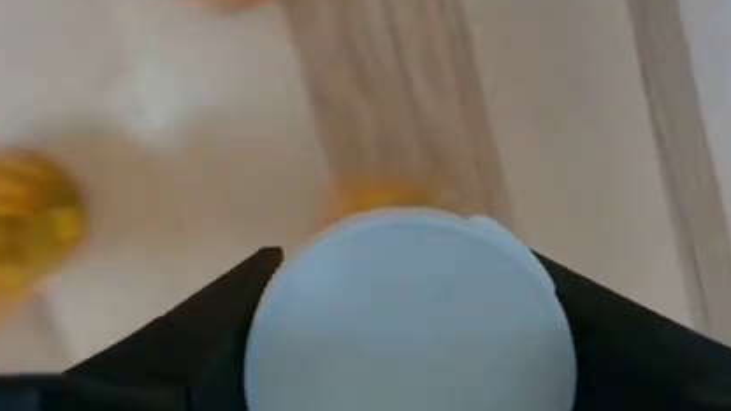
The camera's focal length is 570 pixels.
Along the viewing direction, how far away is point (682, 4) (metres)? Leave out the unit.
0.154

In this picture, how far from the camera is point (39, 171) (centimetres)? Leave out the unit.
14.6

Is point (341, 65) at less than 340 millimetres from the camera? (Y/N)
Y.

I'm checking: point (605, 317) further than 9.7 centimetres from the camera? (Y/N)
N.

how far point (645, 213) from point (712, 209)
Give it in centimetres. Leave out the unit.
2.0

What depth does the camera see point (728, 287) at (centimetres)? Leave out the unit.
17.3

